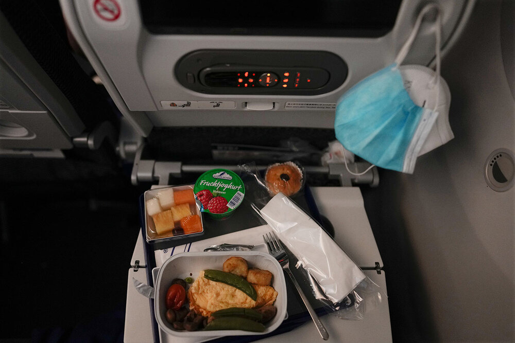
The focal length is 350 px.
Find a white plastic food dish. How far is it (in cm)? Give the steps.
Pixel: (216, 263)
Edges: (155, 287), (285, 284)
Apparent size = √((285 − 155)² + (287 − 284)²) = 130 px
True size ≈ 17.8 cm
Depth = focal length × true size ÷ apparent size = 350 × 17.8 ÷ 130 = 47.9 cm
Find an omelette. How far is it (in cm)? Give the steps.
Pixel: (225, 296)
Edges: (188, 295), (276, 296)
Apparent size = √((276 − 188)² + (296 − 295)²) = 88 px
True size ≈ 12.1 cm
Depth = focal length × true size ÷ apparent size = 350 × 12.1 ÷ 88 = 48.1 cm
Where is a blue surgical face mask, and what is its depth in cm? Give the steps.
Pixel: (385, 114)
Edges: (370, 162), (426, 6)
Apparent size = √((426 − 370)² + (162 − 6)²) = 166 px
True size ≈ 20.7 cm
Depth = focal length × true size ÷ apparent size = 350 × 20.7 ÷ 166 = 43.6 cm
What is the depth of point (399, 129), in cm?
42.7
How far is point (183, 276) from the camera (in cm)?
49.6
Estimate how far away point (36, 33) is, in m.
0.50
